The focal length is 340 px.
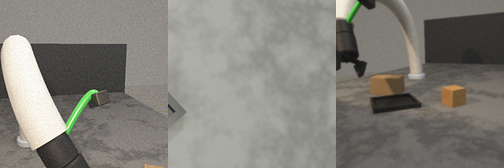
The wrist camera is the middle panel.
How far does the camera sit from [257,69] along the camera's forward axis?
31.5 centimetres

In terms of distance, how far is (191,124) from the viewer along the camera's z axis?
283 mm

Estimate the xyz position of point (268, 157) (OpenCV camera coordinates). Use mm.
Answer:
(15, 65, 301)

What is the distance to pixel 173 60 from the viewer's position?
0.947 feet

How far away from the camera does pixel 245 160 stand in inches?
11.54

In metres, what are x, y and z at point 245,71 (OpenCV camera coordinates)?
(-0.006, -0.011, 0.310)

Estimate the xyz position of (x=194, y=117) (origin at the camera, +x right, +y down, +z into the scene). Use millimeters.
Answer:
(-48, 28, 285)

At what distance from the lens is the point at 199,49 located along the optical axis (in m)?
0.298

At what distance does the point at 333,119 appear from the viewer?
1.095 feet

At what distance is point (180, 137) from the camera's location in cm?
27.8

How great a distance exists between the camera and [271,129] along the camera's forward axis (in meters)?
0.308

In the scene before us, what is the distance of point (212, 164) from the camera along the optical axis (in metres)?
0.282
